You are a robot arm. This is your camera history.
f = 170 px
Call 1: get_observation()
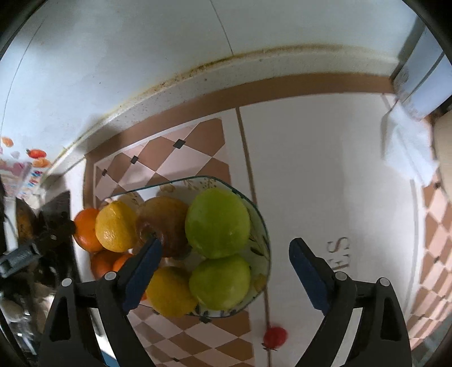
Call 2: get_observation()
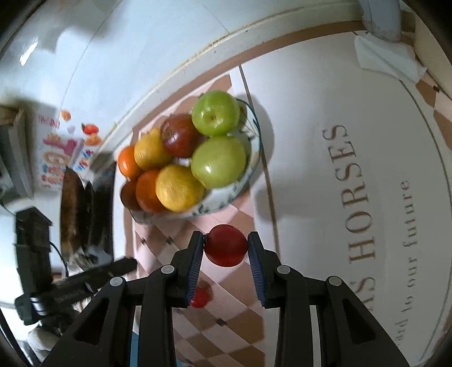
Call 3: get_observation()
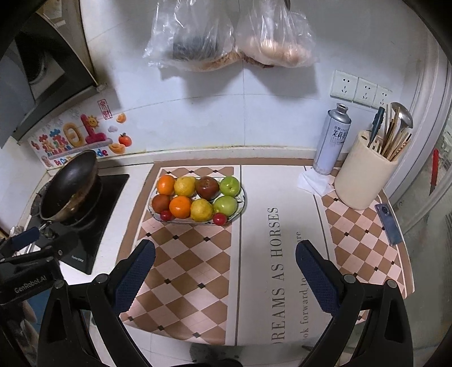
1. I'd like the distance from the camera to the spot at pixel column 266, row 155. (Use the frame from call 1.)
187 mm.
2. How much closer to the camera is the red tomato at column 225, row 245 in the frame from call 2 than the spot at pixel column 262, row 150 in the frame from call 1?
77 mm.
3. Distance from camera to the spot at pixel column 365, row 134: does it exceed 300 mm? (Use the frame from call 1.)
No.
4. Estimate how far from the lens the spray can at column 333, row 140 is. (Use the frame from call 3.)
429 mm.
